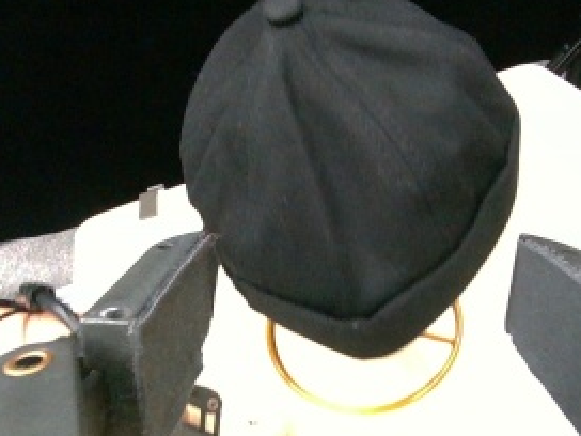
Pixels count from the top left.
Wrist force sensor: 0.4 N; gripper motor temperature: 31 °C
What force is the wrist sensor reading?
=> 0.4 N
Pick the farther one: the surface at (x=274, y=394) or the surface at (x=310, y=201). Answer in a sentence.
=> The surface at (x=274, y=394) is further away.
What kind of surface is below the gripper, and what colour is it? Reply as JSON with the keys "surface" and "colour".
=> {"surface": "tabletop", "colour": "white"}
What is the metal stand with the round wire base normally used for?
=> Holding or displaying a hat
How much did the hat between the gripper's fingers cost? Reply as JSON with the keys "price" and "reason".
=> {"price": null, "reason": "The photo doesn't show what the hat cost."}
What depth does the camera see the surface at (x=451, y=110) at in cm? No need to be exact. Answer in a sentence.
=> Its depth is about 18 centimetres.
Identify the one closer to the camera: the cap seen at (x=347, y=152) or the surface at (x=5, y=330). Answer in a sentence.
=> The cap seen at (x=347, y=152) is in front.
Which is at less depth: the surface at (x=560, y=208) or the surface at (x=293, y=163)? Tell me briefly.
=> Should be the surface at (x=293, y=163).
